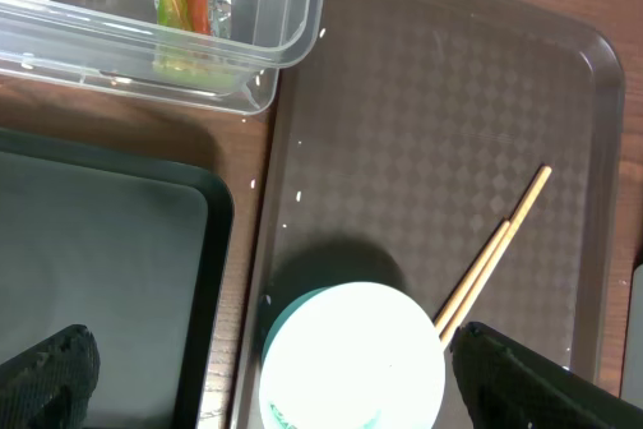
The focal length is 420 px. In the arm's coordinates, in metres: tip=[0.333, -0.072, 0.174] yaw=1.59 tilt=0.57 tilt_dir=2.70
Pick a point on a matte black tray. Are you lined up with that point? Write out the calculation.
Matte black tray: at (63, 224)
Going straight down, the gripper lands at: (193, 264)
Offset right in the image ≈ -0.078 m
Offset up in the image ≈ 0.025 m
Image right, in the arm's axes = (cos(yaw), sin(yaw)) = (cos(1.59), sin(1.59)) = (-0.019, 1.000)
Image up, in the arm's axes = (-sin(yaw), cos(yaw)) = (-1.000, -0.019)
Move = offset right × image right + offset up × image up = -0.078 × (-0.019, 1.000) + 0.025 × (-1.000, -0.019) = (-0.024, -0.078) m
Target = tip + move = (0.333, -0.072) + (-0.024, -0.078) = (0.309, -0.150) m
Length of the move = √((-0.024)² + (-0.078)²) = 0.082 m
Lined up (within 0.02 m)? 0.082 ≥ 0.02, so no
